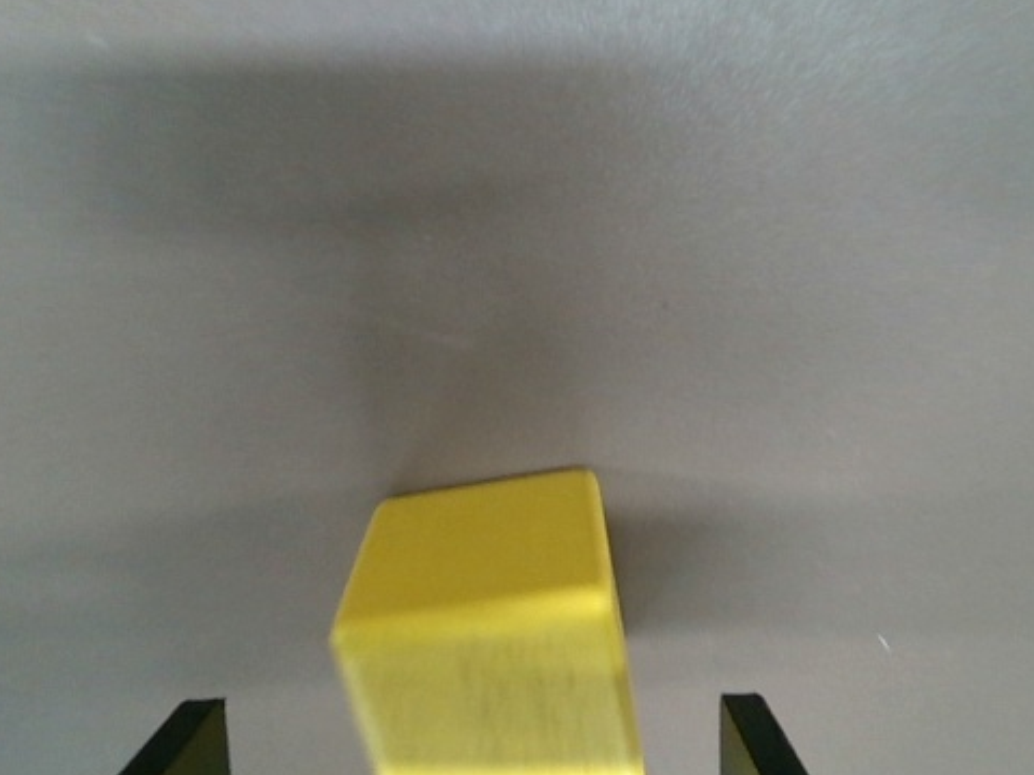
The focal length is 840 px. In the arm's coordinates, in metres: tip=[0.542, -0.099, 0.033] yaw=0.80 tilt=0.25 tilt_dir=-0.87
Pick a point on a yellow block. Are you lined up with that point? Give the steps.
Yellow block: at (495, 685)
Going straight down, the gripper lands at: (474, 711)
Error right in the picture ≈ 0.005 m
Error up in the picture ≈ 0.018 m
Picture right, in the arm's axes = (cos(yaw), sin(yaw)) = (cos(0.80), sin(0.80)) = (0.697, 0.717)
Picture up, in the arm's axes = (-sin(yaw), cos(yaw)) = (-0.717, 0.697)
Move = error right × picture right + error up × picture up = 0.005 × (0.697, 0.717) + 0.018 × (-0.717, 0.697) = (-0.009, 0.016) m
New position = tip + move = (0.542, -0.099) + (-0.009, 0.016) = (0.533, -0.083) m
Length of the move = √((-0.009)² + 0.016²) = 0.018 m
Lined up (within 0.02 m)? 0.018 < 0.02, so yes
